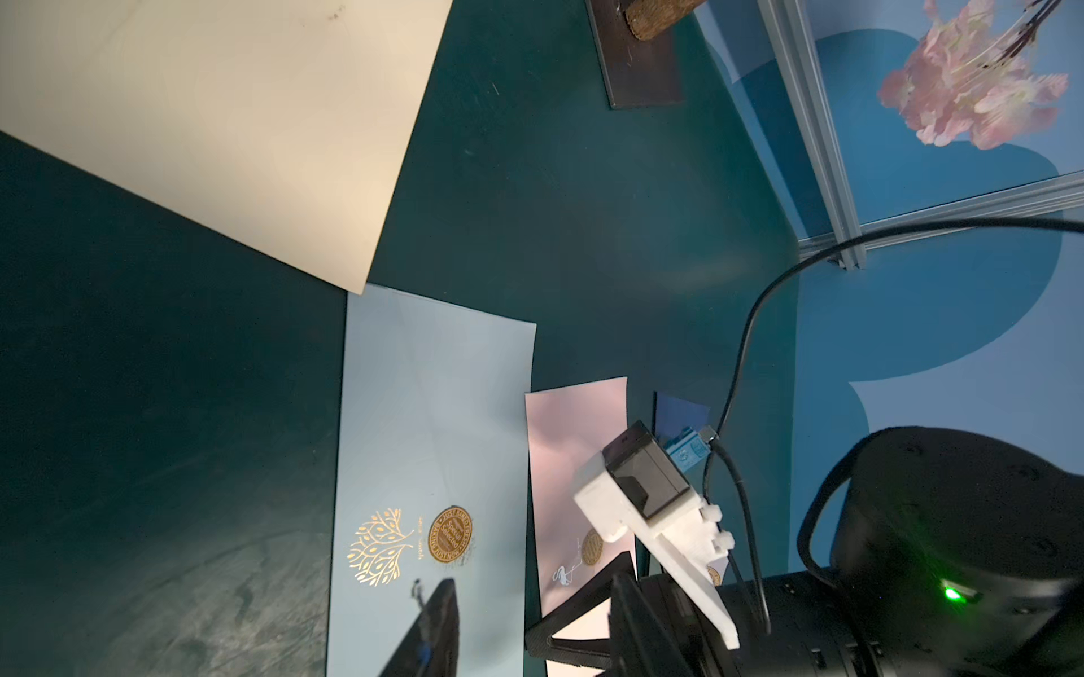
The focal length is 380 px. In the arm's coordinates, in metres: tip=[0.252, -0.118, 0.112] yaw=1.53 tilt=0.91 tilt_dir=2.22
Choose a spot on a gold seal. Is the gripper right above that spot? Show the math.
Gold seal: pixel (449, 532)
Spot straight below the gripper: (374, 501)
Gap right in the picture ≈ 0.038 m
Gap up in the picture ≈ -0.021 m
Picture right, in the arm's axes = (cos(yaw), sin(yaw)) = (cos(1.53), sin(1.53)) = (0.041, 0.999)
Picture up, in the arm's axes = (-sin(yaw), cos(yaw)) = (-0.999, 0.041)
Move = gap right * picture right + gap up * picture up = 0.038 * (0.041, 0.999) + (-0.021) * (-0.999, 0.041) = (0.023, 0.037) m
Goal = tip + move = (0.252, -0.118) + (0.023, 0.037) = (0.275, -0.081) m
Distance to move = sqrt(0.023^2 + 0.037^2) = 0.044 m
Lined up (within 0.02 m)? 0.044 >= 0.02, so no
